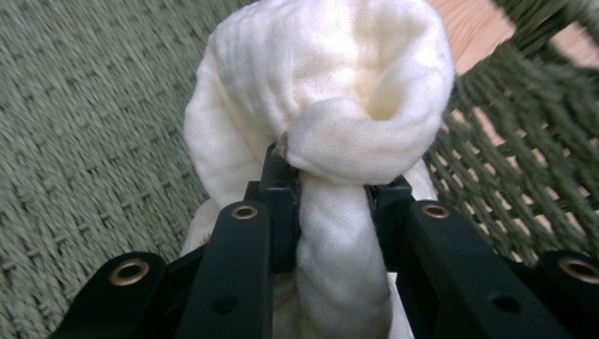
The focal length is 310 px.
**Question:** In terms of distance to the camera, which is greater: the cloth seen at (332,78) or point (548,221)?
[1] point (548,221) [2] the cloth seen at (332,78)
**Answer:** 1

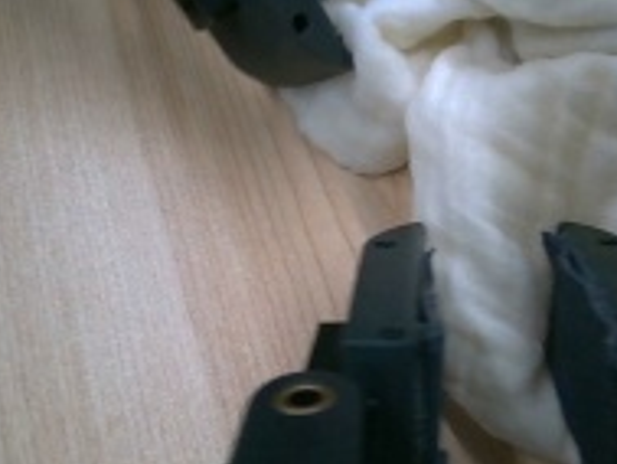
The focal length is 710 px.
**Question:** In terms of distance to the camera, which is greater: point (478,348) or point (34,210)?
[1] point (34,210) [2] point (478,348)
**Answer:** 1

